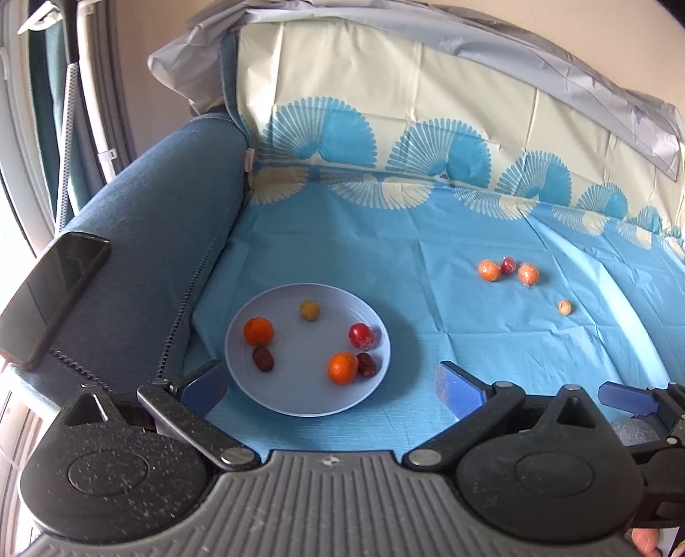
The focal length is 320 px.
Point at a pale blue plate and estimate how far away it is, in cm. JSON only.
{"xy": [273, 398], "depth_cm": 32.8}
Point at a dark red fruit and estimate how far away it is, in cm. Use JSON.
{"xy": [507, 265], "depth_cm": 51.8}
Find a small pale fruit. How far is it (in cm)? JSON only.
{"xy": [564, 306], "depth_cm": 45.1}
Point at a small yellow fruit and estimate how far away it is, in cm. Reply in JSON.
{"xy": [309, 310], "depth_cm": 41.9}
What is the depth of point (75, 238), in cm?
25.9
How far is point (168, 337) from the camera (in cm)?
33.0
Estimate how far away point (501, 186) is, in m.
0.712
